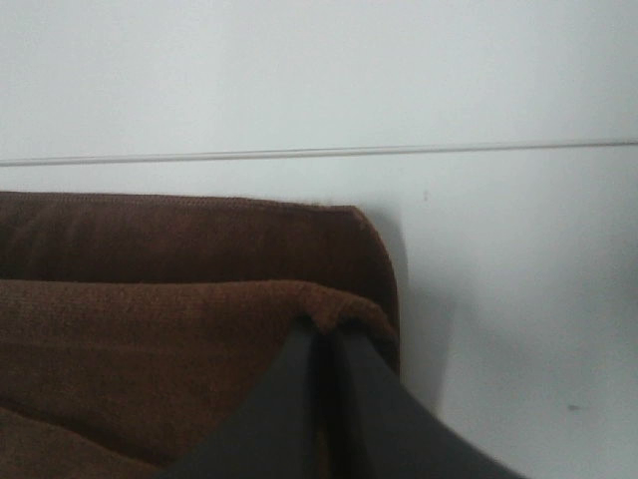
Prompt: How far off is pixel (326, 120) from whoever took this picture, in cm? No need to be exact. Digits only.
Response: 22

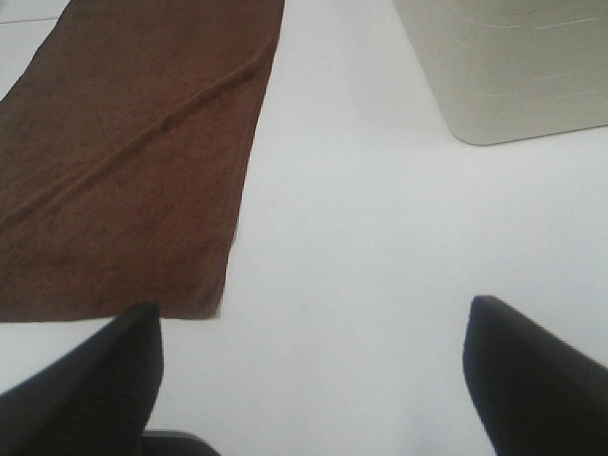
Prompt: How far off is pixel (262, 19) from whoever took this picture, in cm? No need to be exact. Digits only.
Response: 65

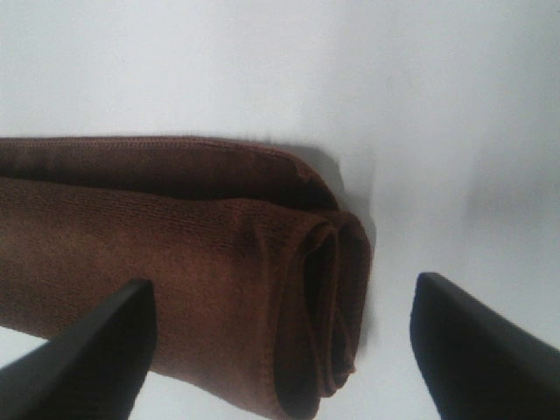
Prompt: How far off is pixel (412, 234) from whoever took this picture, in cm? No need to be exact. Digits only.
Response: 17

